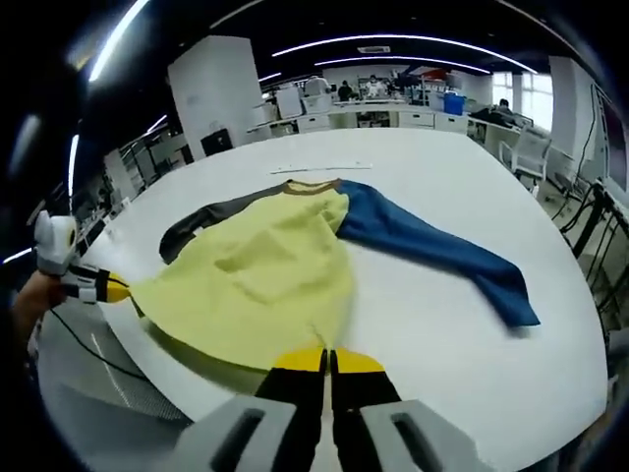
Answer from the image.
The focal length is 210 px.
For this photo, is the point at (456, 169) or the point at (182, 138) closer to the camera? Tell me briefly. The point at (456, 169) is the nearer one.
The point at (432, 125) is it farther from camera than the point at (208, 385)? Yes.
What's the depth to the point at (330, 132)? Tell me briefly. Around 0.940 m.
What distance separates the point at (455, 397) from the point at (208, 385)? Tell me briefly. 0.239 m
